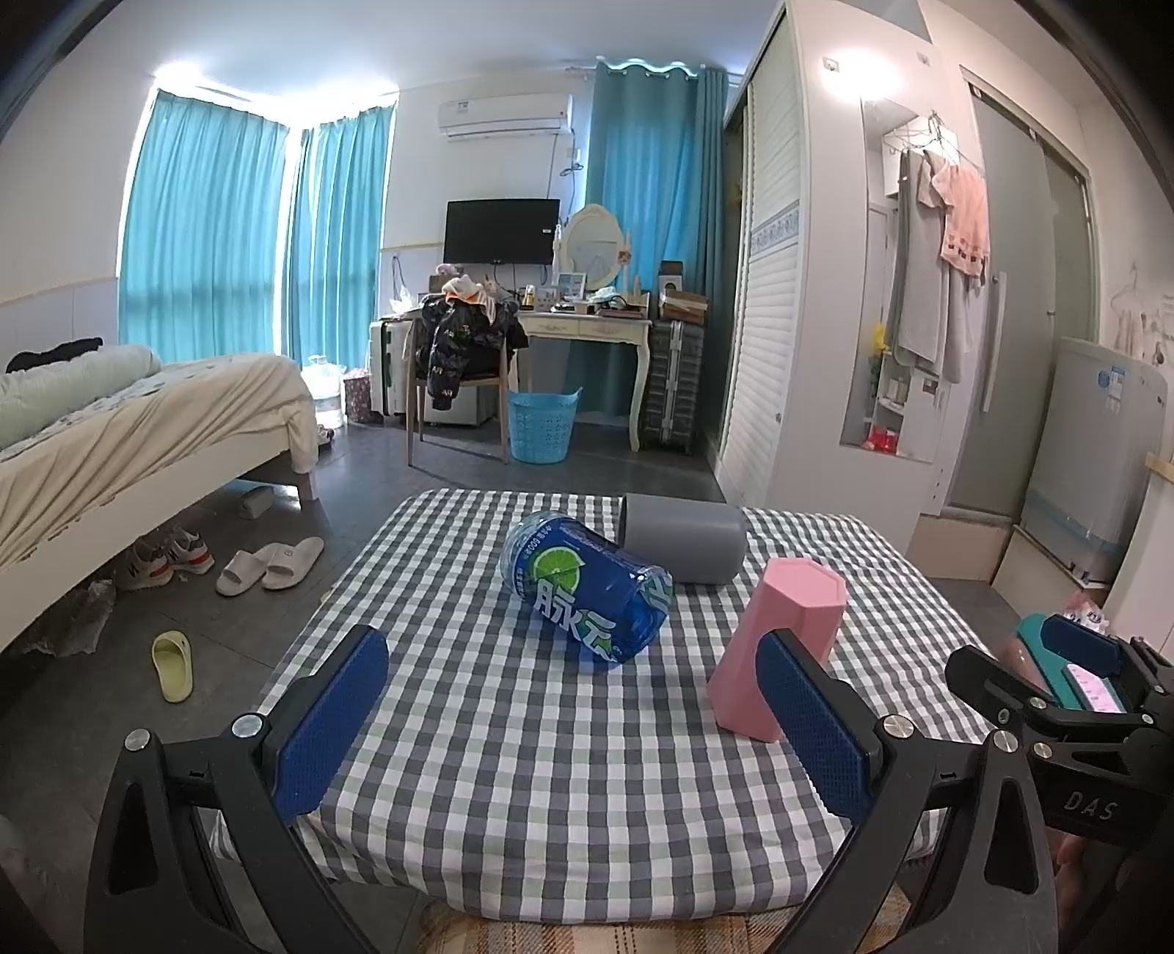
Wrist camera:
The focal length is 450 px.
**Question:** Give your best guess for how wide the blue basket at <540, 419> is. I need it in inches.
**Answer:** 12 inches

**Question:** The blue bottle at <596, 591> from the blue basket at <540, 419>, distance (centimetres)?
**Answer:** 184 centimetres

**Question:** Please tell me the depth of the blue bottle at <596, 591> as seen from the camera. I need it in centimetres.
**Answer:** 27 centimetres

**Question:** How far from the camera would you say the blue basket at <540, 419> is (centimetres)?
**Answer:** 205 centimetres

